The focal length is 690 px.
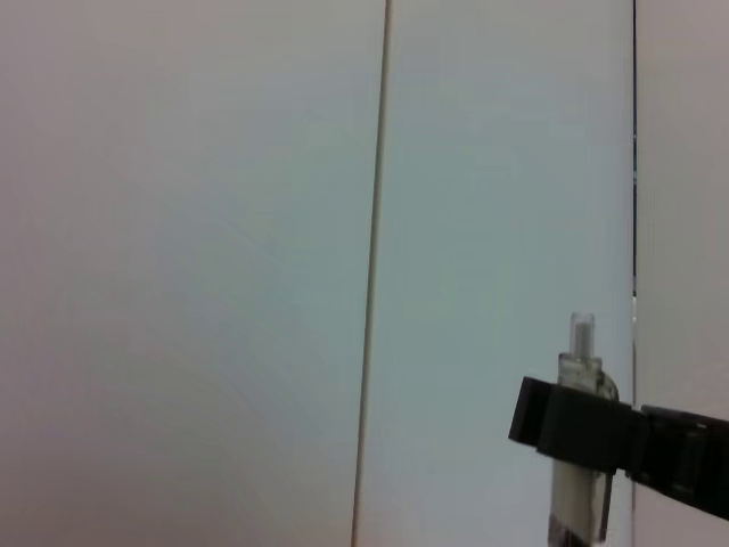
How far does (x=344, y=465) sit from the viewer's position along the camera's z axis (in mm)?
487

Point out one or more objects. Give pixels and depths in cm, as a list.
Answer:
- pale panelled wall (228,228): 43.4 cm

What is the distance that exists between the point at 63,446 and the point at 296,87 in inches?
10.53

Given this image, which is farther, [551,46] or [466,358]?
[551,46]

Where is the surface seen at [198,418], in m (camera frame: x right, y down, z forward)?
(-0.094, 0.085, 0.416)

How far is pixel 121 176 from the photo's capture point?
39.3 centimetres

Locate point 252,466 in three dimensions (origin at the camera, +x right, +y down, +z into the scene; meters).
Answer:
(-0.065, 0.120, 0.438)

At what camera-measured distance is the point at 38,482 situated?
36.0 centimetres

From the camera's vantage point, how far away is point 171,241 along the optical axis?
410mm

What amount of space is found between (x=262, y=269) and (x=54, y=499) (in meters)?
0.176

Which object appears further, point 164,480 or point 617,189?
point 617,189

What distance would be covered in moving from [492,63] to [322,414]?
1.131 feet

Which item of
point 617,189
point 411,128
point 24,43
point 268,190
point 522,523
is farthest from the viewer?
point 617,189

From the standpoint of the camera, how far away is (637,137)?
2.501 ft

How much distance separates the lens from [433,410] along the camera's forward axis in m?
0.546

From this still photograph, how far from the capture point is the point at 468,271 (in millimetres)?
580

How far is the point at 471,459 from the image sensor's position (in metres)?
0.573

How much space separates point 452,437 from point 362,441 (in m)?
0.097
